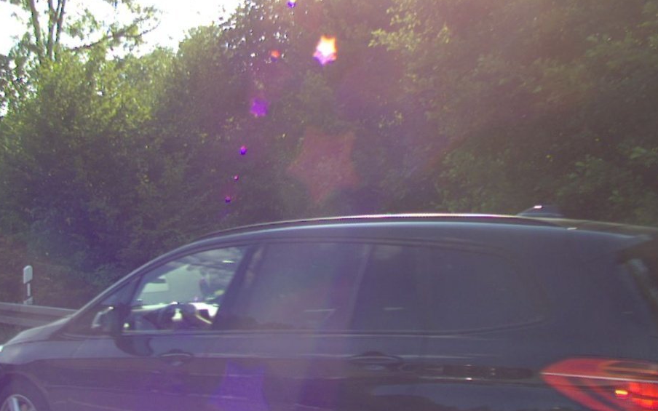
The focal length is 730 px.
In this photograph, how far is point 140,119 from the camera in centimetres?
1207

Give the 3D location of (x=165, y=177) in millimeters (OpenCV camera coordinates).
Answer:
(-2631, -455, 11444)

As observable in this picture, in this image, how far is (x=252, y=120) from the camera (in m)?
14.7

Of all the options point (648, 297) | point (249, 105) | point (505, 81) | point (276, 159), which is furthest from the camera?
point (249, 105)

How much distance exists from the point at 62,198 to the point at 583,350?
31.7 ft

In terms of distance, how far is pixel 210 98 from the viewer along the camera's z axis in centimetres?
1424

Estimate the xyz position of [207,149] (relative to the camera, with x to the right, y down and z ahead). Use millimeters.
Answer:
(-2415, -1084, 14144)

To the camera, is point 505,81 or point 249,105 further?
point 249,105

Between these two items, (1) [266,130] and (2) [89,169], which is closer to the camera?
(2) [89,169]

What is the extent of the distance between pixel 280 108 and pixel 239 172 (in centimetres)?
155

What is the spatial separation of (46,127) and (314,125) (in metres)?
4.59

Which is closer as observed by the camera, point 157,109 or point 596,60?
point 596,60

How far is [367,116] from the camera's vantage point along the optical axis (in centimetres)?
1340

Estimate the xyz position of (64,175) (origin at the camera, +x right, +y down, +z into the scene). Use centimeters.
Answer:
(-438, -50, 1156)

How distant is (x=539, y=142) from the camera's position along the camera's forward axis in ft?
36.4

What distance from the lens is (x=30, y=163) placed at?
11808 mm

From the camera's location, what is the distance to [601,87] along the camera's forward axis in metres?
7.75

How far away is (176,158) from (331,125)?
8.49 feet

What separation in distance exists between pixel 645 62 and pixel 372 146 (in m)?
5.18

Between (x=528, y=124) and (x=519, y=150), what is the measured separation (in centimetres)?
42

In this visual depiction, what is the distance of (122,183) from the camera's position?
38.5 feet

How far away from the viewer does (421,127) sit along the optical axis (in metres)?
14.4

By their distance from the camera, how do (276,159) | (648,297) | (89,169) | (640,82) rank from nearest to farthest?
(648,297) < (640,82) < (89,169) < (276,159)
